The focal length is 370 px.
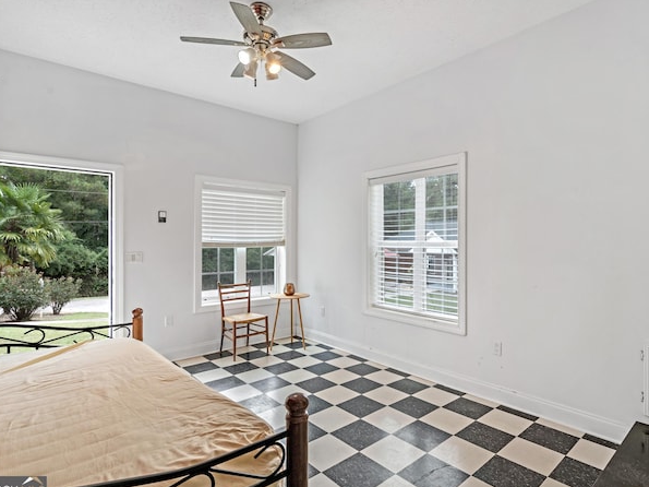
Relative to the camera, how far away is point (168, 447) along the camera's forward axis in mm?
1239

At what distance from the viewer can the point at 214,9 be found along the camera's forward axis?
255 centimetres

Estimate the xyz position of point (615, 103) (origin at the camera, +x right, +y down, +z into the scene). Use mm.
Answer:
(1884, -908, 2444)

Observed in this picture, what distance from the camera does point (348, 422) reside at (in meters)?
2.69

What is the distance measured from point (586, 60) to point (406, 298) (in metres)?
2.40

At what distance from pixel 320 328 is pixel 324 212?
1.47 m

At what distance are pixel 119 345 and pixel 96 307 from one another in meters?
5.09

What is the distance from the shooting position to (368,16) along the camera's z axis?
8.72 feet

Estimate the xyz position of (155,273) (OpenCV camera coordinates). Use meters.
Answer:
(-1.79, 0.32, 3.91)

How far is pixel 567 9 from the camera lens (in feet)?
8.56

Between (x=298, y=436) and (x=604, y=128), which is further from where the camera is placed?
(x=604, y=128)

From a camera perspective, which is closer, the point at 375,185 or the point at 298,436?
the point at 298,436

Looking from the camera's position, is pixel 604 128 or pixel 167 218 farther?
pixel 167 218

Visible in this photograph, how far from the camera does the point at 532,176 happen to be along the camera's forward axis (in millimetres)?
2832

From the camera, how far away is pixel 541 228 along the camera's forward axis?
2791 mm

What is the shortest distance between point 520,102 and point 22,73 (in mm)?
4167

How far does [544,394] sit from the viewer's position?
277 cm

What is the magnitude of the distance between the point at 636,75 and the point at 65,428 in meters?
3.51

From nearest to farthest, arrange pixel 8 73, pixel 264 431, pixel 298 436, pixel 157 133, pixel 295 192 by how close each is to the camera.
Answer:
1. pixel 298 436
2. pixel 264 431
3. pixel 8 73
4. pixel 157 133
5. pixel 295 192

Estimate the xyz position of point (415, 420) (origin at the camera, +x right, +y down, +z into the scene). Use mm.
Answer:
(651, 1279, 2714)

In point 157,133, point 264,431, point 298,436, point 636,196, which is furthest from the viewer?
point 157,133

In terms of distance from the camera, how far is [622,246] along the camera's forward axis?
2.42 m

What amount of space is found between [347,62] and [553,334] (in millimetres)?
2781
